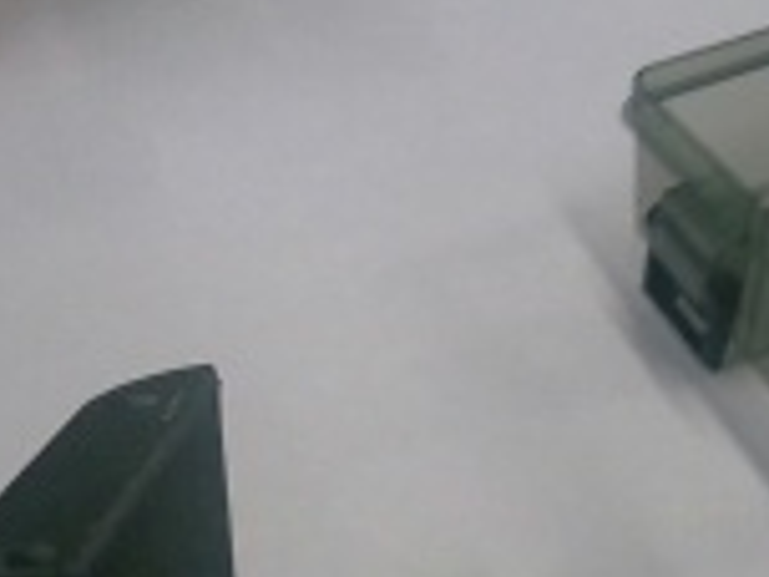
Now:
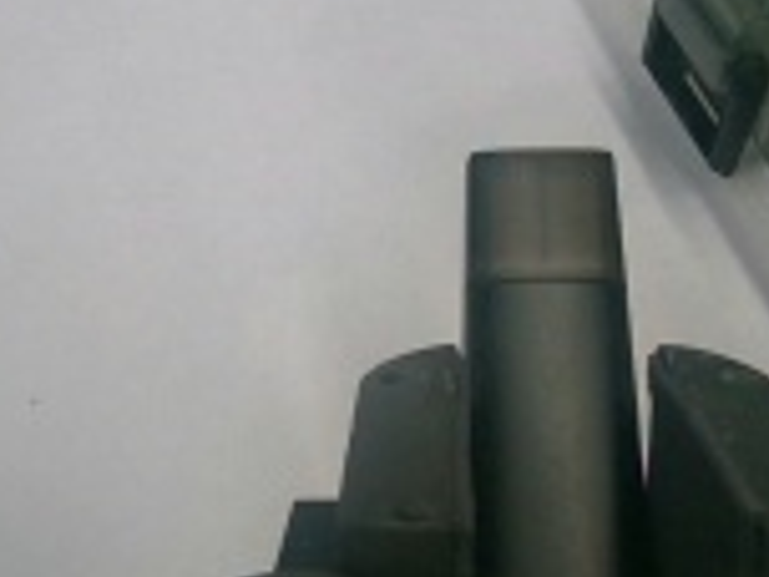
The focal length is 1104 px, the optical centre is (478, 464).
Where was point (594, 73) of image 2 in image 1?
[604, 303]
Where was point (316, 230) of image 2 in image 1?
[386, 424]
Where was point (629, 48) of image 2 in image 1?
[632, 282]
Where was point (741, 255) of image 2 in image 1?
[732, 432]
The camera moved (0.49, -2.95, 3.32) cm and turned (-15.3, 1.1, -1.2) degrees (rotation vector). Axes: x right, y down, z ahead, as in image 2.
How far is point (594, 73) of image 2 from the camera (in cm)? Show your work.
Same point in image 1: (604, 303)
Lens distortion: small
Corrected for the turn = (604, 303) rotated by (15.3, -1.1, 1.2) degrees = (598, -15)
Disparity in y = -15 - 73 = -88 px
Pixels from centre = -15 - 464 = -479 px
Depth = (focal length · move down - pixels from centre · move ahead) / disparity = (1104 · (-2.95) - (-479) · 3.32) / (-88) = (-3256.8 - (-1590.28)) / (-88) = -1666.52 / (-88) = 18.9 cm
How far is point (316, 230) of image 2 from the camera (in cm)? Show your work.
Same point in image 1: (386, 424)
Lens distortion: small
Corrected for the turn = (386, 424) rotated by (15.3, -1.1, 1.2) degrees = (364, 116)
Disparity in y = 116 - 230 = -114 px
Pixels from centre = 116 - 464 = -348 px
Depth = (focal length · move down - pixels from centre · move ahead) / disparity = (1104 · (-2.95) - (-348) · 3.32) / (-114) = (-3256.8 - (-1155.36)) / (-114) = -2101.44 / (-114) = 18.4 cm
